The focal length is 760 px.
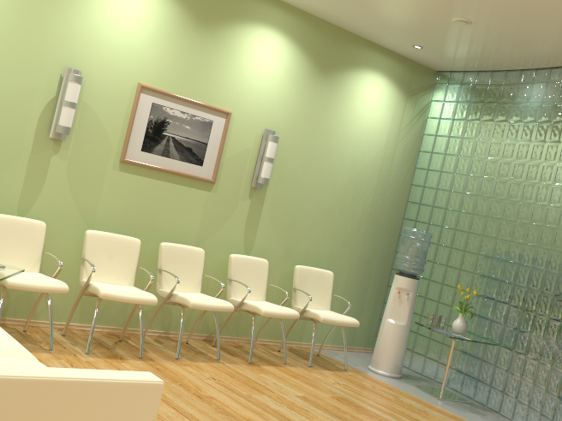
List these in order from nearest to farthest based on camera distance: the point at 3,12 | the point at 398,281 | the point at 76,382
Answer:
the point at 76,382, the point at 3,12, the point at 398,281

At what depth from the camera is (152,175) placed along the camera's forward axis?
671cm

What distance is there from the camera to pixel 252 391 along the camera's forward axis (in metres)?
5.83

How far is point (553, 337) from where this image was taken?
21.7 feet

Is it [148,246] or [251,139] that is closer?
[148,246]

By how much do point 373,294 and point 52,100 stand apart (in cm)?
431

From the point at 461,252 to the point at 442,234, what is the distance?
0.36 meters

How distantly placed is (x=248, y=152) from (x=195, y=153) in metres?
0.59

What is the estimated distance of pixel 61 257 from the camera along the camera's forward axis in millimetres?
6304

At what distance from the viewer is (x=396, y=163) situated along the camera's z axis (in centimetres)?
859

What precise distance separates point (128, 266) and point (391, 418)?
2475 millimetres

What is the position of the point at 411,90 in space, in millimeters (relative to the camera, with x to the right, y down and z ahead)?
(1477, -1362, 8565)

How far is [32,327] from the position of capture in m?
6.21

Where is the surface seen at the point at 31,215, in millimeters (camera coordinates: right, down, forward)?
(-2003, 37, 6093)

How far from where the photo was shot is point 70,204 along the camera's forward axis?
628 cm

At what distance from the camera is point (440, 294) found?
8.14 m

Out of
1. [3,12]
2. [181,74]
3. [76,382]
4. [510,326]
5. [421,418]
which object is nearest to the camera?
[76,382]

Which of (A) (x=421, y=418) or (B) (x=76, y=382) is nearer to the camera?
(B) (x=76, y=382)

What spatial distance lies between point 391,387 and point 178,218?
2.54 m

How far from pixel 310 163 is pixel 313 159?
0.05 metres

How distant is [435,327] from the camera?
24.3 feet

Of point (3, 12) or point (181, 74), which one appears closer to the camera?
point (3, 12)

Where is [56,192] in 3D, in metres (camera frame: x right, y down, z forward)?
(-1.83, -0.14, 6.20)
